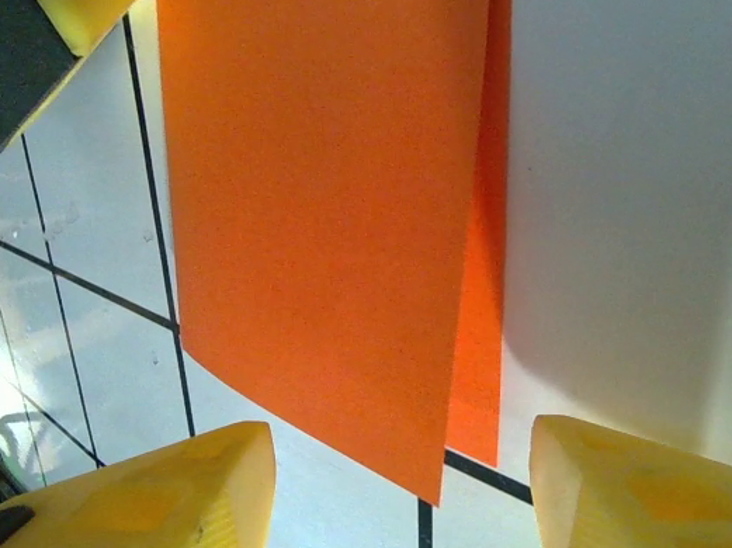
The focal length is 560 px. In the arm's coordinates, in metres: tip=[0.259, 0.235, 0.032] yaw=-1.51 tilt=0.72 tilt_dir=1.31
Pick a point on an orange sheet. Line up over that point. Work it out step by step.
Orange sheet: pixel (323, 25)
Where the gripper would land: (467, 397)
Gap right in the picture ≈ -0.032 m
Gap up in the picture ≈ 0.071 m
Picture right, in the arm's axes = (cos(yaw), sin(yaw)) = (cos(-1.51), sin(-1.51)) = (0.061, -0.998)
Picture up, in the arm's axes = (-sin(yaw), cos(yaw)) = (0.998, 0.061)
Move = gap right × picture right + gap up × picture up = -0.032 × (0.061, -0.998) + 0.071 × (0.998, 0.061) = (0.069, 0.036) m
New position = tip + move = (0.259, 0.235) + (0.069, 0.036) = (0.328, 0.271) m
Distance to move = √(0.069² + 0.036²) = 0.078 m
Lined up already (within 0.02 m)? 0.078 ≥ 0.02, so no
